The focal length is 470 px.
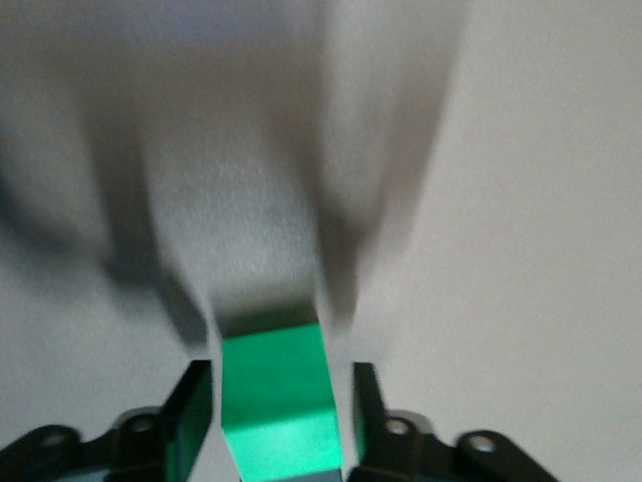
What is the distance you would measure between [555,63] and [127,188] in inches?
4.36

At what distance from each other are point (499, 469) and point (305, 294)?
2.88 inches

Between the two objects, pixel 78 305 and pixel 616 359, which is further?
pixel 616 359

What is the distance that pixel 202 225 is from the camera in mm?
128

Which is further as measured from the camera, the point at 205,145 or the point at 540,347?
the point at 540,347

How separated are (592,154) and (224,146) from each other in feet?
0.333

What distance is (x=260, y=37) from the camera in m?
0.099

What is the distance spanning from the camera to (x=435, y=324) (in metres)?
0.169

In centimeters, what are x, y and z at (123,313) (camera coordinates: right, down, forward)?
(-6.2, 2.3, 14.5)

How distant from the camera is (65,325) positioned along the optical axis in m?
0.145

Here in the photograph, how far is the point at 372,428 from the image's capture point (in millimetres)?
120

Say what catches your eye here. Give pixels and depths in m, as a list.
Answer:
- green cube (277, 399): 0.135 m

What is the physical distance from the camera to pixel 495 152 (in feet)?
0.416

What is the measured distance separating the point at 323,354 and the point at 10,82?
109 mm

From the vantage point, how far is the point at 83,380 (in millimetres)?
161

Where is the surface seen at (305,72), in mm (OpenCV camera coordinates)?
(-4, -38, 106)

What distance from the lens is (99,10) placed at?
9.2cm

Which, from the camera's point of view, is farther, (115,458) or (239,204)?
(239,204)
